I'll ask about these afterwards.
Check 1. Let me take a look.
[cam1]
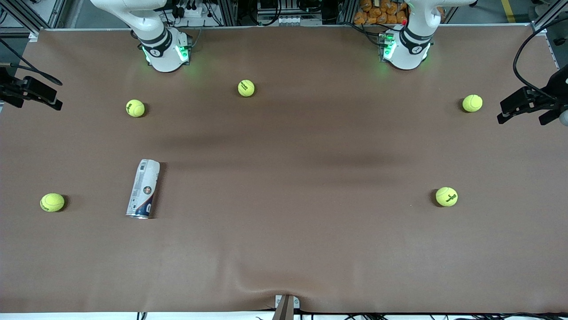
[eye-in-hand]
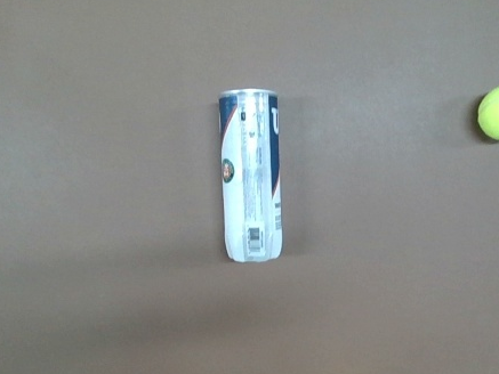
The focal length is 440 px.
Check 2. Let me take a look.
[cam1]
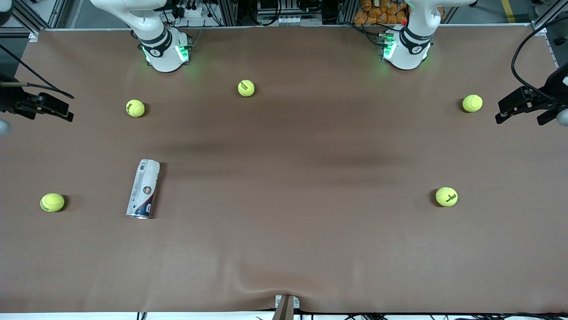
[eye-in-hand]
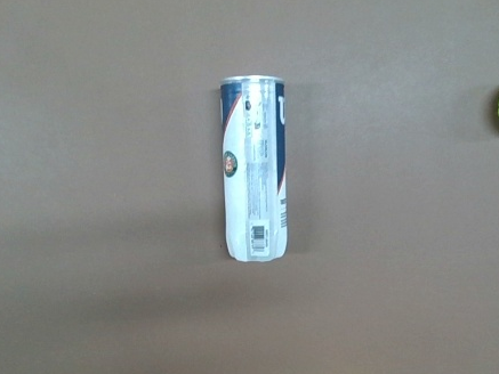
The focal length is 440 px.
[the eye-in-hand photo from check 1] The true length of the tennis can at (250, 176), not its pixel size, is 8.2 inches.
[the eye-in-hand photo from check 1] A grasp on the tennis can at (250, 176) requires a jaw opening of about 2.8 inches.
